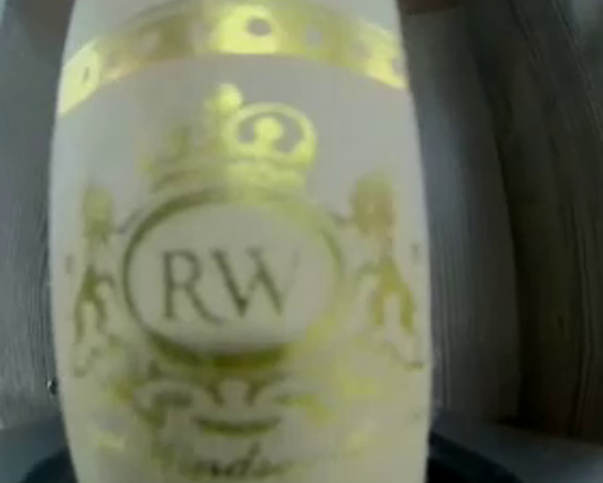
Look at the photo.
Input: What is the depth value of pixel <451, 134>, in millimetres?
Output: around 188 mm
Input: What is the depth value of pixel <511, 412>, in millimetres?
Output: around 173 mm
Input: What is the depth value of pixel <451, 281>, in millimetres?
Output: around 187 mm
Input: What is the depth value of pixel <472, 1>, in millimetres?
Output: around 157 mm
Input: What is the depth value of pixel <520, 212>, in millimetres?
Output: around 163 mm
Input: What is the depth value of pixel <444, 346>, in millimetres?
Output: around 187 mm
